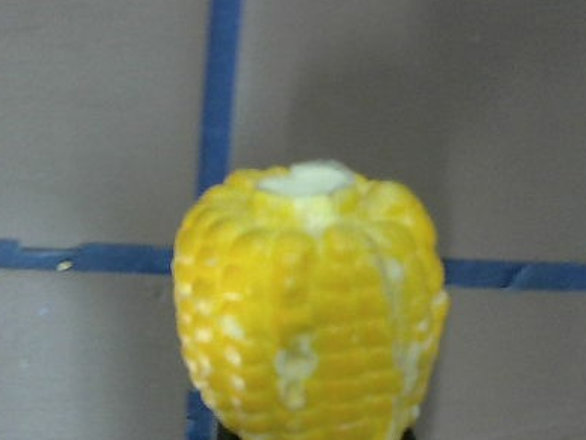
Point <387, 115> is less than 100 millimetres from camera, true? No
Point <115, 163> is less than 500 millimetres from camera, true? Yes
Point <39, 86> is less than 100 millimetres from camera, true? No
